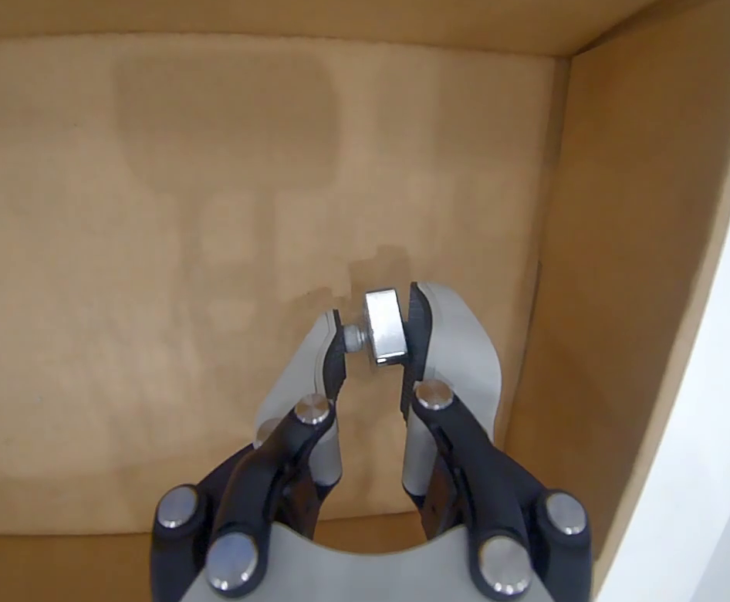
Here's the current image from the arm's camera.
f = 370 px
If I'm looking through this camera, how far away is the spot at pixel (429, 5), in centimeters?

10.3 cm

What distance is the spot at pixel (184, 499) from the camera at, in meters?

0.070 m

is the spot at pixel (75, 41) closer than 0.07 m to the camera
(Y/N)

N

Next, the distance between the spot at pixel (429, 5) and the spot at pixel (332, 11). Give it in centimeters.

2.8 cm

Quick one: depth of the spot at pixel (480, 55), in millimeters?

125 mm

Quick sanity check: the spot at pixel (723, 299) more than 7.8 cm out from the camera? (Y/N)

Y

